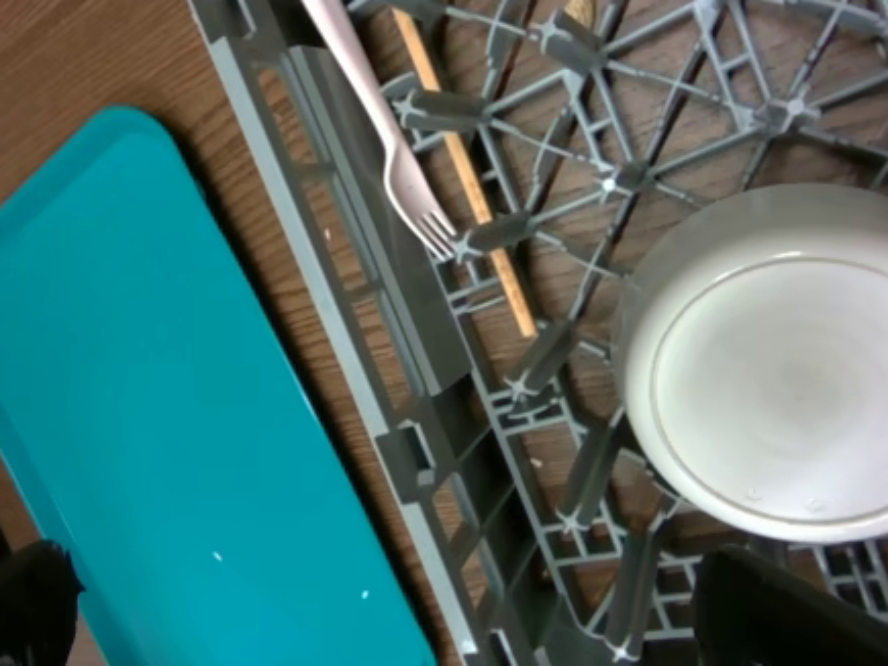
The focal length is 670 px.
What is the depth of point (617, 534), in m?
0.31
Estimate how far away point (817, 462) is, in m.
0.19
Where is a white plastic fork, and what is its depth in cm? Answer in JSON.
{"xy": [411, 195], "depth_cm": 30.5}
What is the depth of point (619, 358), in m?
0.23
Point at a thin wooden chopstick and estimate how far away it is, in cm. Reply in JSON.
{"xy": [509, 280], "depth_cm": 28.9}
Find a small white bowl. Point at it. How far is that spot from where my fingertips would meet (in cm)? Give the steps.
Where the fingertips would meet: pixel (383, 580), depth ≈ 9.5 cm
Small white bowl: pixel (813, 358), depth ≈ 18.7 cm
Forward = object depth − fingertip depth = 18.7 − 9.5 = 9.2 cm
Right of the fingertips ≈ 12.2 cm
Down from the fingertips ≈ -2.9 cm
Straight-line distance = √(forward² + right² + down²) = √(9.2² + 12.2² + (-2.9)²) = 15.6 cm
